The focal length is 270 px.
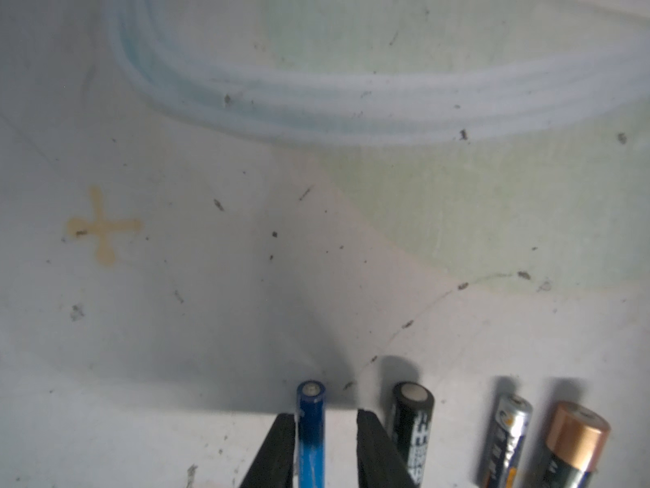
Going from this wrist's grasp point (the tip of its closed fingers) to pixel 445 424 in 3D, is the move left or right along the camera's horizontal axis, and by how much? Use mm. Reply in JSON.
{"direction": "right", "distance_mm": 46}

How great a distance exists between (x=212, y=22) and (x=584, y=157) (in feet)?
0.391

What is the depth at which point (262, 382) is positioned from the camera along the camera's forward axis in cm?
9.8

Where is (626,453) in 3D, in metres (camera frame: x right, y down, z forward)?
(0.121, 0.078, 0.104)

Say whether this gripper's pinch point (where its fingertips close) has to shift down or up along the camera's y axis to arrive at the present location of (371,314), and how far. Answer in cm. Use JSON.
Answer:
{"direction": "up", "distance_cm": 3.2}

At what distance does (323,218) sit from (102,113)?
0.240ft

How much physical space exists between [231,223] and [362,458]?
7.9cm

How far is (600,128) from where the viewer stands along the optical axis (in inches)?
3.41

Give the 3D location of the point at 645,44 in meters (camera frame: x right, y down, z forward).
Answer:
(0.094, -0.054, 0.083)

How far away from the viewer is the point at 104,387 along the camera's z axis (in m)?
0.098

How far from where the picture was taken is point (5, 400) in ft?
0.324

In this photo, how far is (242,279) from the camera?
0.093 metres

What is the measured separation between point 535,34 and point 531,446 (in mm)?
135

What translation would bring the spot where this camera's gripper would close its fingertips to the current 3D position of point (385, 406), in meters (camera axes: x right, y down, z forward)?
(0.023, 0.002, 0.008)

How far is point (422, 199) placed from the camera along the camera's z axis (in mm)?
89

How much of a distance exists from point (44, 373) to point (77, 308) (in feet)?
0.094

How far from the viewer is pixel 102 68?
8.4 cm

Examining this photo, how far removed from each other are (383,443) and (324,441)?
0.123 feet

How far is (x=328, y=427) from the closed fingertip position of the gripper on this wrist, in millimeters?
13

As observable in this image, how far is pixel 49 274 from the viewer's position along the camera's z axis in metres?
0.092

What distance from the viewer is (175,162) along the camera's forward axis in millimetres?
87

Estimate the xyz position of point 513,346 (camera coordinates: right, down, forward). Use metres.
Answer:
(0.068, 0.035, 0.097)
